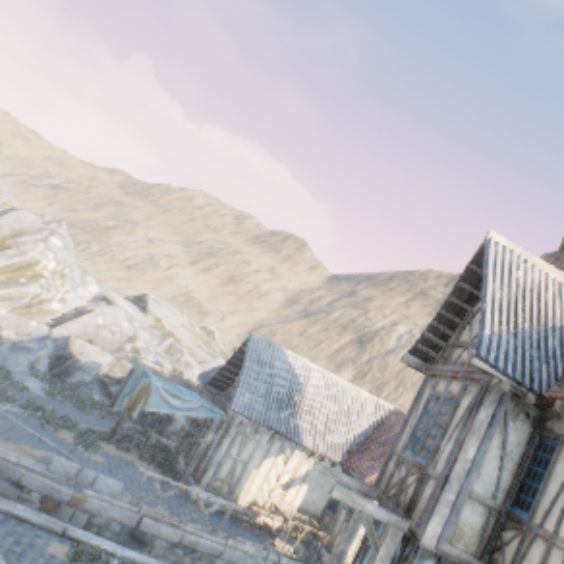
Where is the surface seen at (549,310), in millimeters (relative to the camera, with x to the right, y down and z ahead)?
(5446, 587, 11740)

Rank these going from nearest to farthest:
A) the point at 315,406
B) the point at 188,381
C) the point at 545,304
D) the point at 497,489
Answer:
the point at 497,489
the point at 545,304
the point at 315,406
the point at 188,381

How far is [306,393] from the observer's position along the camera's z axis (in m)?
26.7

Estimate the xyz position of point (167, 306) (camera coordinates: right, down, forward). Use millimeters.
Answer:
(-8556, 1899, 52344)

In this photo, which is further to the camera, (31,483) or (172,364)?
(172,364)

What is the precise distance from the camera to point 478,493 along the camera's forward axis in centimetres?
1012

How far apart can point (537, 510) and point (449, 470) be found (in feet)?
5.36

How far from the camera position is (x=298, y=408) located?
26.0m

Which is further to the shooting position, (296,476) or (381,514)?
(296,476)

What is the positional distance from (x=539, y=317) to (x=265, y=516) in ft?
52.6

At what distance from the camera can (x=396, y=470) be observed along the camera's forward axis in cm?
1299

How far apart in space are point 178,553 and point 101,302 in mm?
23001

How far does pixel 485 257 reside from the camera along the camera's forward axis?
12.1 meters

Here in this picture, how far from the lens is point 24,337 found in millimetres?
33431

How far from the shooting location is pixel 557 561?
814 cm

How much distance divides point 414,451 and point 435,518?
2499 millimetres

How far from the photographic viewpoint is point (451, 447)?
10734 mm

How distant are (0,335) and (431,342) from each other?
2462 centimetres

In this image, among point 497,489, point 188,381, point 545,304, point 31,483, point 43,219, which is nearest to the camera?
point 497,489

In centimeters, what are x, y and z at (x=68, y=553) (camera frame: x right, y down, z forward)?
(-431, 575, 1450)

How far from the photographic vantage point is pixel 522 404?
1015 centimetres

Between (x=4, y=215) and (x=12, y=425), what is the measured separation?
61.9 ft

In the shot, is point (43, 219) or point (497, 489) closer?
point (497, 489)
